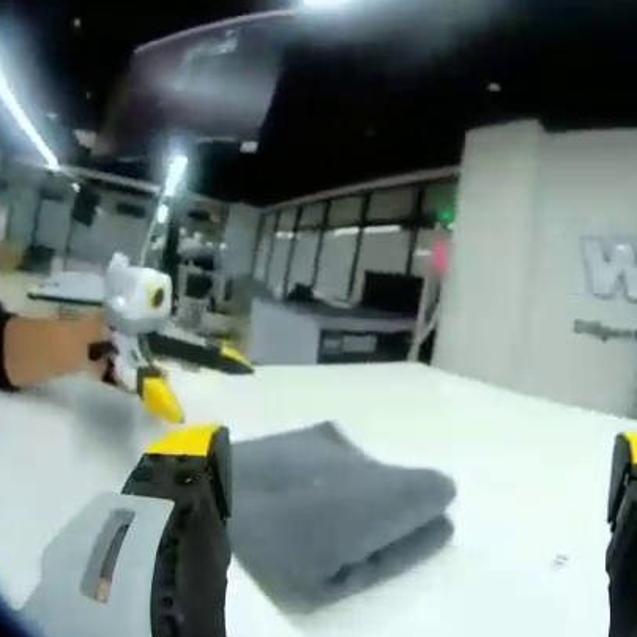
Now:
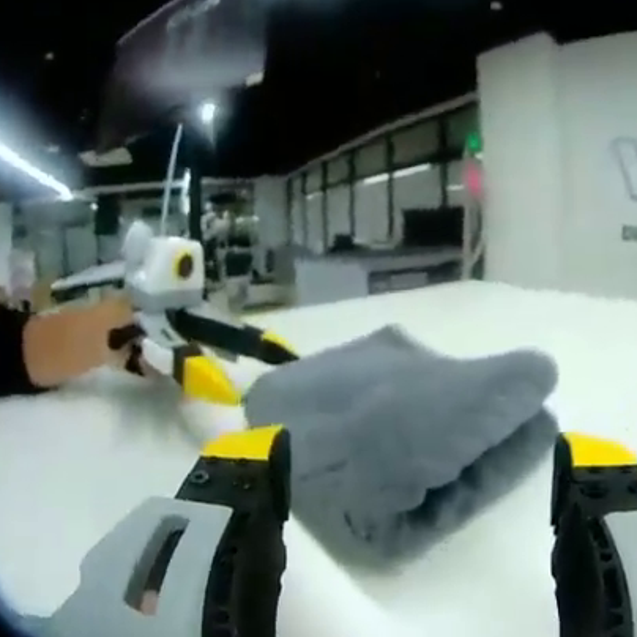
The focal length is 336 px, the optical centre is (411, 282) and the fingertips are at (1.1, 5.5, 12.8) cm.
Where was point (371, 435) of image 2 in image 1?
[305, 520]
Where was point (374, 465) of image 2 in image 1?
[306, 542]
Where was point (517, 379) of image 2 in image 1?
[423, 490]
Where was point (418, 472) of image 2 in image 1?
[337, 549]
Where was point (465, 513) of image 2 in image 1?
[370, 583]
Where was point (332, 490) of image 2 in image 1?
[273, 553]
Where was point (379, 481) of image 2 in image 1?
[309, 554]
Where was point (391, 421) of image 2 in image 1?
[318, 509]
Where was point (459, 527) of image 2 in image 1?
[366, 592]
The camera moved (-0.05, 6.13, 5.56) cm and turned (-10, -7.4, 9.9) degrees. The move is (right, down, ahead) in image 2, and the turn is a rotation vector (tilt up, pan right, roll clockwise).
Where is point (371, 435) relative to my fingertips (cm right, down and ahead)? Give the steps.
Same point in image 1: (305, 520)
Lens distortion: too large to triangulate
Depth by eye ≈ 16.4 cm
Right of the camera ≈ -2.1 cm
Down from the camera ≈ 8.2 cm
From the fingertips = (right, down, depth) - fingertips = (-2.1, 8.2, 16.4) - (1.1, 5.5, 12.8) = (-3.2, 2.7, 3.6) cm
Between the fingers? no
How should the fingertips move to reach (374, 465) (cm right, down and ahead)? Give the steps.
Same point in image 1: (306, 542)
Lens distortion: too large to triangulate
Depth by eye ≈ 14.5 cm
Right of the camera ≈ -1.8 cm
Down from the camera ≈ 8.9 cm
From the fingertips = (right, down, depth) - fingertips = (-1.8, 8.9, 14.5) - (1.1, 5.5, 12.8) = (-2.9, 3.4, 1.7) cm
Between the fingers? no
